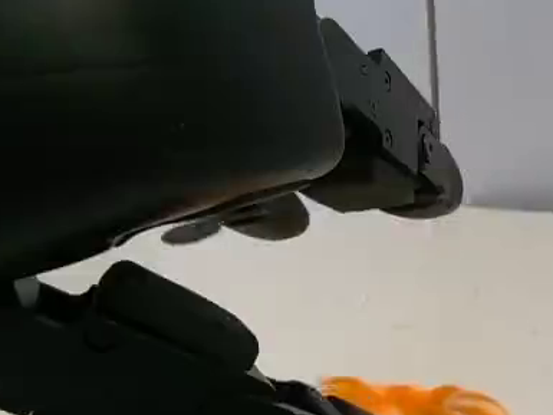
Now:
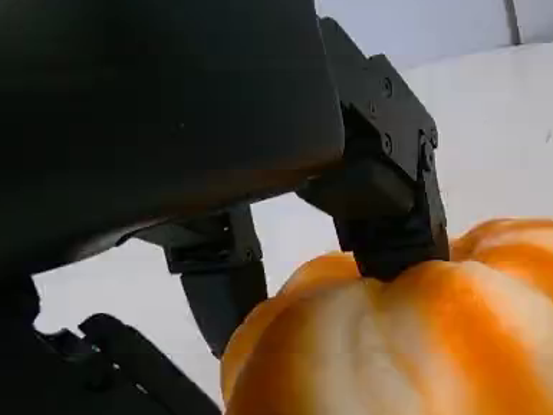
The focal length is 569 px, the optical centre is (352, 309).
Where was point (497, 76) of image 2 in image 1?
[421, 235]
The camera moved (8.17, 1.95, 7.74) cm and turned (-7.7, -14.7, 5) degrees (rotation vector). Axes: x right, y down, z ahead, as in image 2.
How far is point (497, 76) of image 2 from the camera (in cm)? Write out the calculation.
In image 1: (421, 235)
Lens distortion: small
Corrected for the turn = (421, 235) rotated by (7.7, 14.7, -5) degrees = (571, 134)
Parallax in x = 571 - 497 = 74 px
Pixels from centre = 571 - 352 = 219 px
Depth = (focal length * move right - pixels from centre * move ahead) / parallax = (569 * 8.17 - 219 * 7.74) / 74 = (4648.73 - 1695.06) / 74 = 2953.67 / 74 = 39.9 cm
